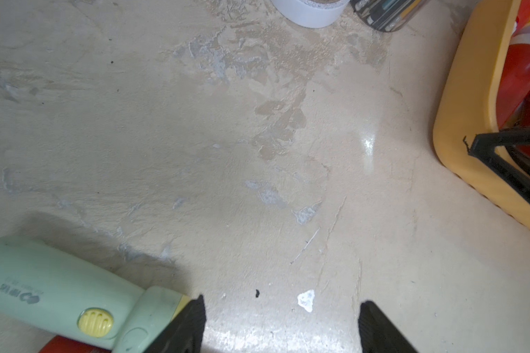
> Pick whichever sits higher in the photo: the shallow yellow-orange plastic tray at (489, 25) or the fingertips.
the shallow yellow-orange plastic tray at (489, 25)
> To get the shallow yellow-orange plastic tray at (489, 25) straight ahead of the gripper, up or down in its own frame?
up
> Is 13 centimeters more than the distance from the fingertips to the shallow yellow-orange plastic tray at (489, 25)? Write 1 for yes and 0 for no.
0
